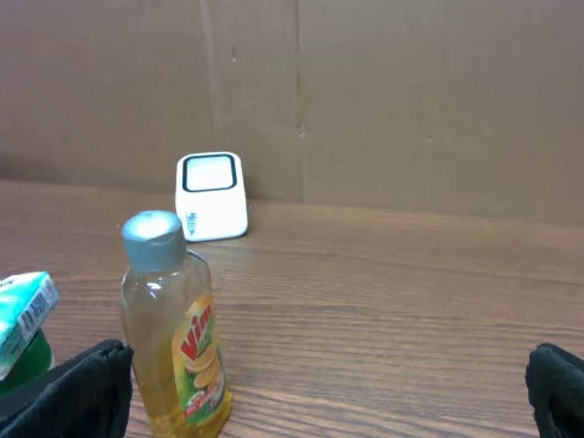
If a cover slid in from the right edge of the image, would the yellow bottle @ [168, 320] be hidden after or before the teal packet @ [4, 308]?
Answer:
before
To slide the teal packet @ [4, 308] to the nearest side edge of the photo, which way should it move, left or right?
Answer:
left
In a list sorted by increasing x-coordinate, would an object exactly at the image centre come after or before the yellow bottle @ [168, 320]?
Answer:
after
